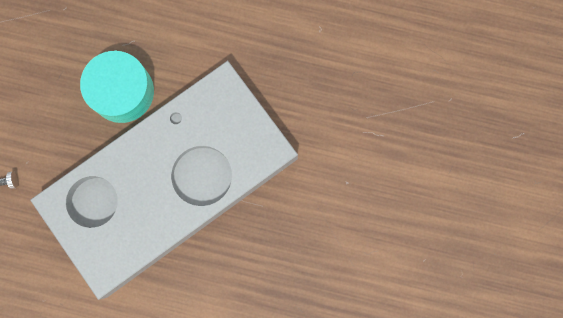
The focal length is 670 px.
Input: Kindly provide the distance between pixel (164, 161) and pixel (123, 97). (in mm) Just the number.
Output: 42
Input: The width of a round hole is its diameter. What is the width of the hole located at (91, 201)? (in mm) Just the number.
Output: 28
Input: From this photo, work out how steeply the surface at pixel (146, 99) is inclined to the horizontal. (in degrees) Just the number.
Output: 89
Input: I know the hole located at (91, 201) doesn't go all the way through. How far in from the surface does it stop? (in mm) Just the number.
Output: 10
